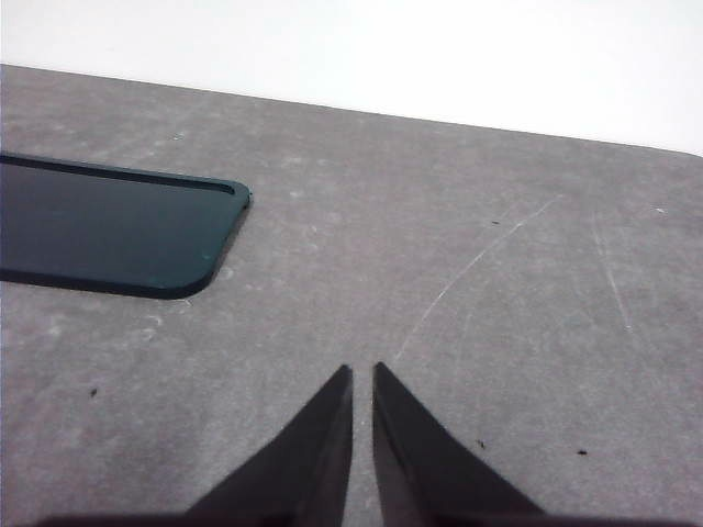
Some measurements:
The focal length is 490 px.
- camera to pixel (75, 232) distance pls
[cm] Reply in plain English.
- The distance between the lens and pixel (75, 232) is 35.4 centimetres.
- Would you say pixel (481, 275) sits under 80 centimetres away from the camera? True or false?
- True
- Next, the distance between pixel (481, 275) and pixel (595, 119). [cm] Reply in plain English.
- The distance of pixel (481, 275) from pixel (595, 119) is about 42.6 centimetres.
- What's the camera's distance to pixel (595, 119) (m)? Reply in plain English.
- Along the camera's viewing axis, pixel (595, 119) is 0.677 metres out.
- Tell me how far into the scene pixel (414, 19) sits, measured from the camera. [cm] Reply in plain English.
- The distance between the lens and pixel (414, 19) is 62.3 centimetres.
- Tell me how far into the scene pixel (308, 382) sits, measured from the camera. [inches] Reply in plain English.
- In this image, the depth of pixel (308, 382) is roughly 10.6 inches.
